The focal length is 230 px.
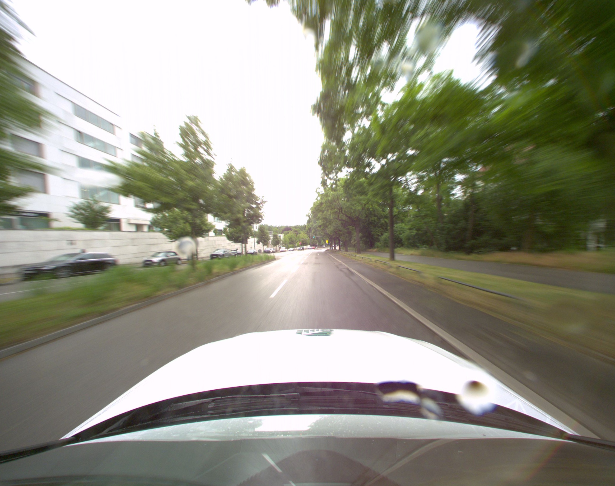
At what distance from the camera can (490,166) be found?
172 inches

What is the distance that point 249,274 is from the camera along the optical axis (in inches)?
502

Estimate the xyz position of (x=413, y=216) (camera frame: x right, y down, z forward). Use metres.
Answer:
(10.67, -2.63, 24.03)

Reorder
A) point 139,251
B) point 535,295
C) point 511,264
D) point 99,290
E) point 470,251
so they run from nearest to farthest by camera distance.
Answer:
1. point 535,295
2. point 99,290
3. point 511,264
4. point 470,251
5. point 139,251

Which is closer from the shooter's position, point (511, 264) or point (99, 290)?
point (99, 290)

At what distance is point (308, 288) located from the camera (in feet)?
26.2

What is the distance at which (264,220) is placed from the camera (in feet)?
62.4

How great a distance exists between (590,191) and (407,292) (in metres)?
9.54

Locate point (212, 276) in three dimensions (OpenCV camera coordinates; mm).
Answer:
(-4493, 1559, 10417)

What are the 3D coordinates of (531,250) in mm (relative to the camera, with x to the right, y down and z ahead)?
(11778, 453, 12330)

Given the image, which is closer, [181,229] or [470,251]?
[470,251]

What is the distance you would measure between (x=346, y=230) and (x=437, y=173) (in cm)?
3328

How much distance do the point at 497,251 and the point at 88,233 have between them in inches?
1302

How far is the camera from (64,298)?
5.74 metres

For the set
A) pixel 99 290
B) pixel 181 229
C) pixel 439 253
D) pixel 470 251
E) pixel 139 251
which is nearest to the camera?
pixel 99 290

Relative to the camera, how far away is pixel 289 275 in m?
11.7

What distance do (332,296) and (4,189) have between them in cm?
1519

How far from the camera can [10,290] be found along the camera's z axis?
881cm

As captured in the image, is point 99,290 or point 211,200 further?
point 211,200

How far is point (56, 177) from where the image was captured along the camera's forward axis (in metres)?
5.10

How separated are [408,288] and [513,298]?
9.43ft

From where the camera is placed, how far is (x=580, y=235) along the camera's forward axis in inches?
536

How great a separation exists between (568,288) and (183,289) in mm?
10915
